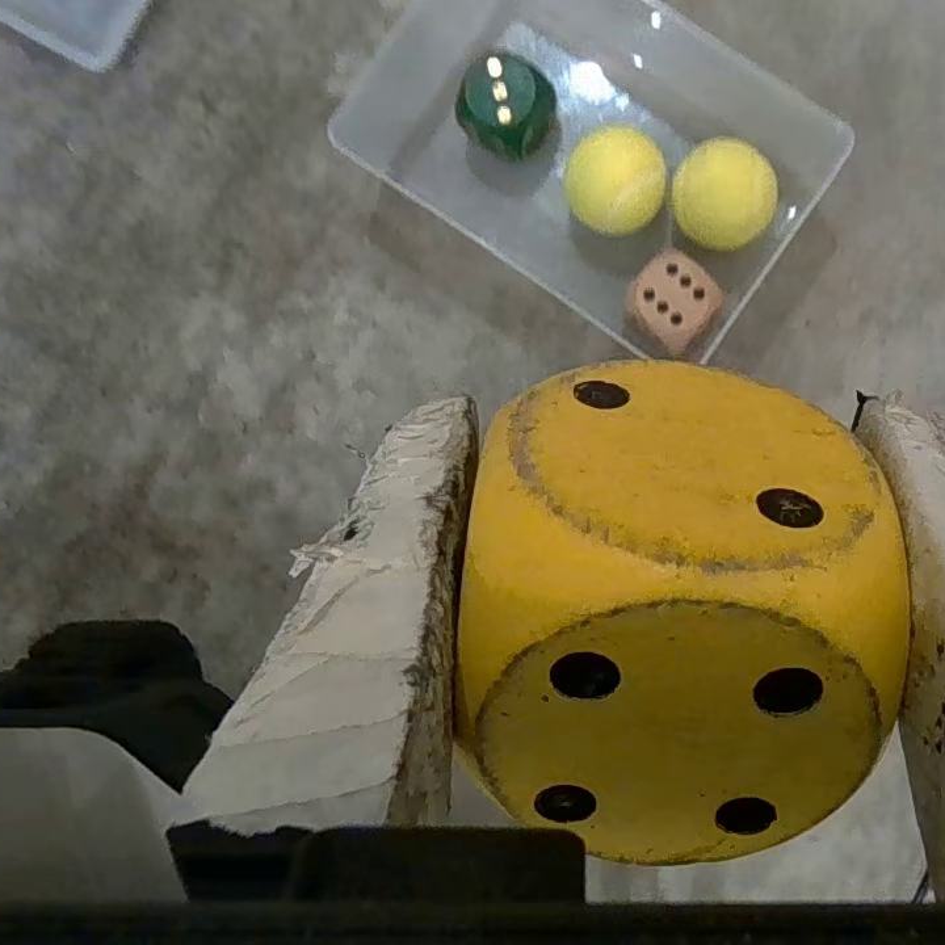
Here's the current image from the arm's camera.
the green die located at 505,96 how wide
6.0 cm
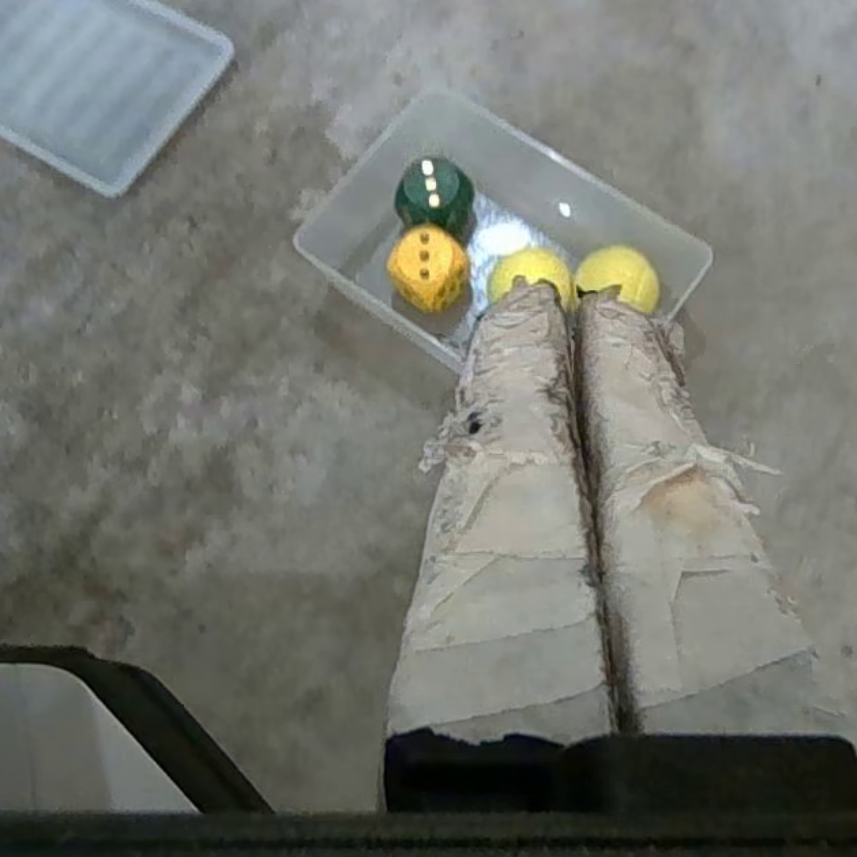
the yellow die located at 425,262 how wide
6.2 cm
